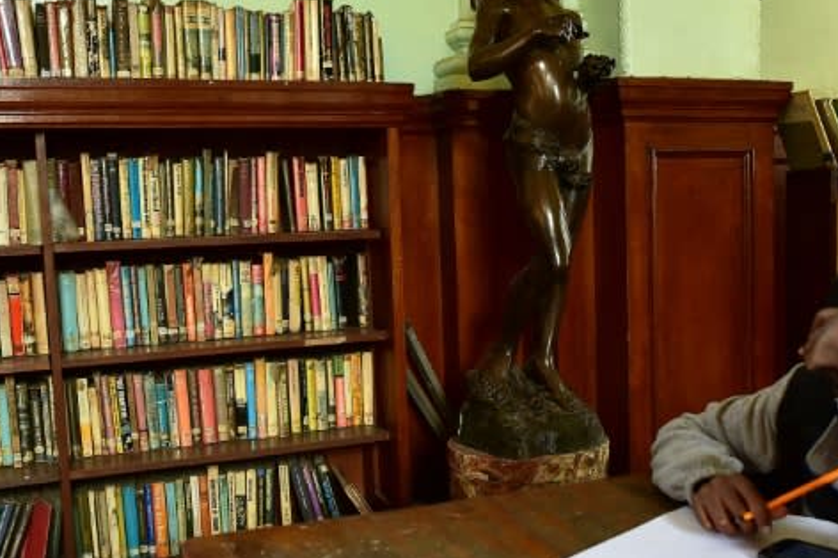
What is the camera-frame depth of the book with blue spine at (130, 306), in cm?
251.0
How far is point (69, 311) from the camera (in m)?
2.453
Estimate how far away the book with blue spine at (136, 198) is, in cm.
249.6
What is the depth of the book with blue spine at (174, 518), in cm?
255.3
